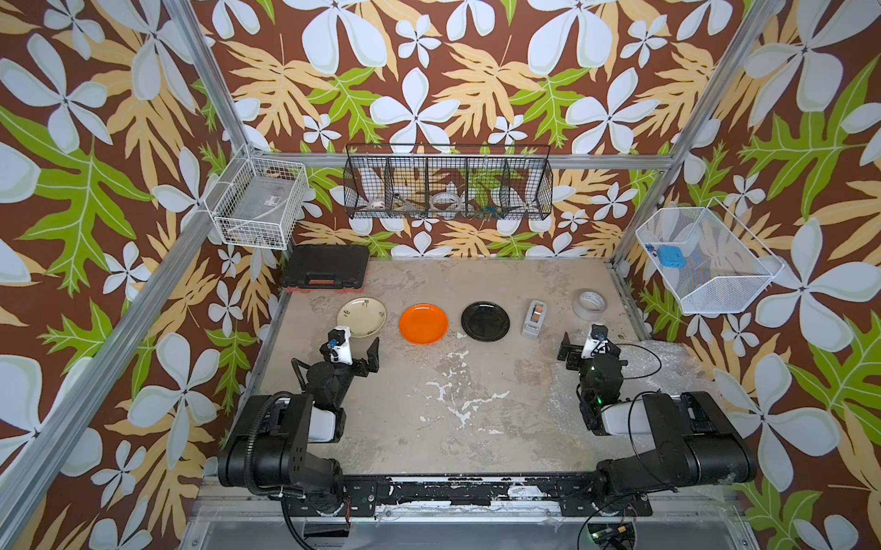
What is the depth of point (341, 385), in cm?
76.1
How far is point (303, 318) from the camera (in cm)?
107.3
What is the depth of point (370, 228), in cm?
116.4
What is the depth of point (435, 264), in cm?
122.4
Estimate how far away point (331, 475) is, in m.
0.657
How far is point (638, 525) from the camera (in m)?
0.726
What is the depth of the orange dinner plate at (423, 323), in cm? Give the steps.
Opposite edges: (397, 323), (449, 323)
Actual size ~ 16.4 cm
Apparent size = 449 - 397 = 52 px
Focal length ~ 340 px
Depth = focal length * actual size / apparent size = 340 * 16.4 / 52 = 107.2 cm
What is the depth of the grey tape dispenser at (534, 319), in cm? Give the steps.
Opposite edges: (528, 338), (541, 300)
Actual size ~ 12.8 cm
Apparent size = sqrt((541 - 528)**2 + (338 - 300)**2) = 40 px
Depth = focal length * actual size / apparent size = 340 * 12.8 / 40 = 108.8 cm
